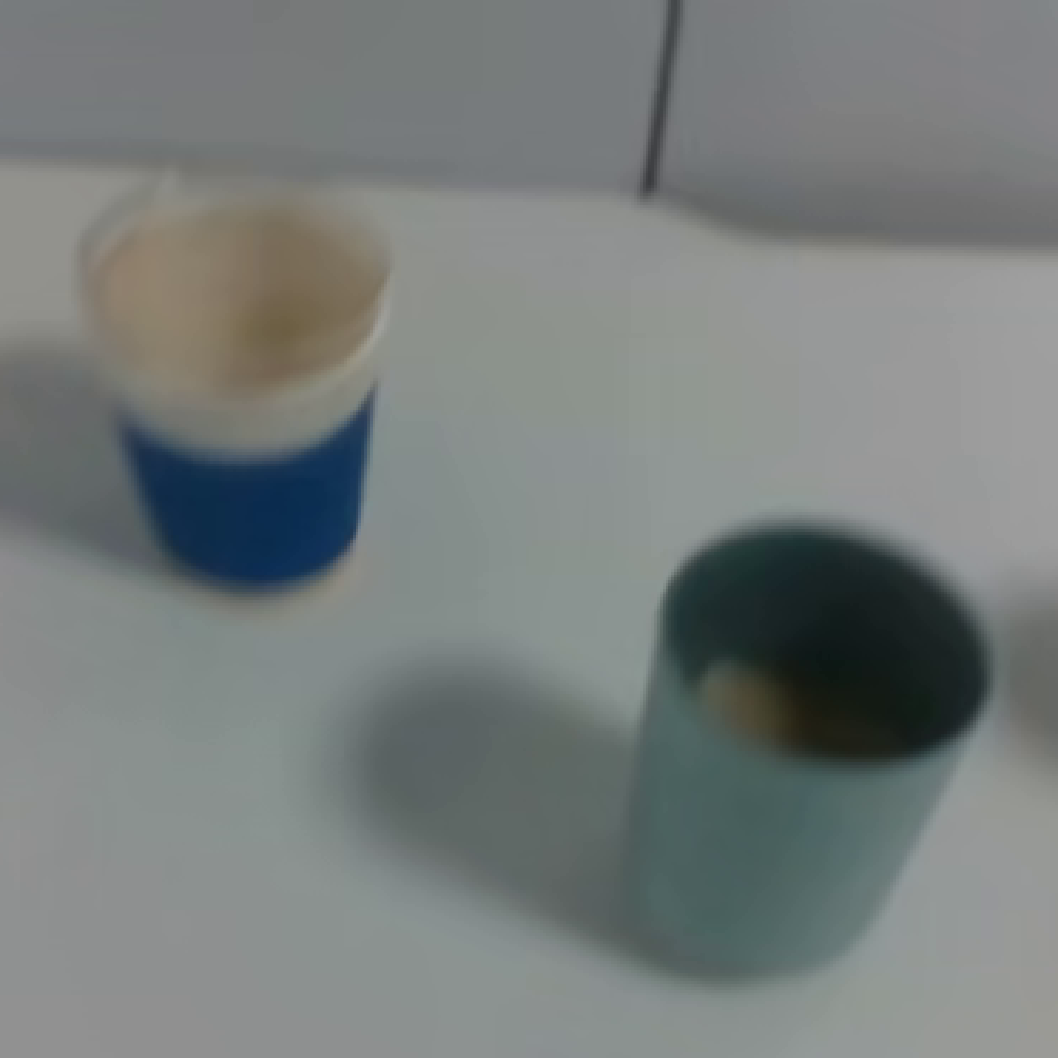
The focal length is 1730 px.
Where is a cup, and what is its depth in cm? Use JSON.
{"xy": [231, 300], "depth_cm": 45.8}
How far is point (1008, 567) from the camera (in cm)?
53.1
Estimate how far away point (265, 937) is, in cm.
41.2
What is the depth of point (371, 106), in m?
0.587
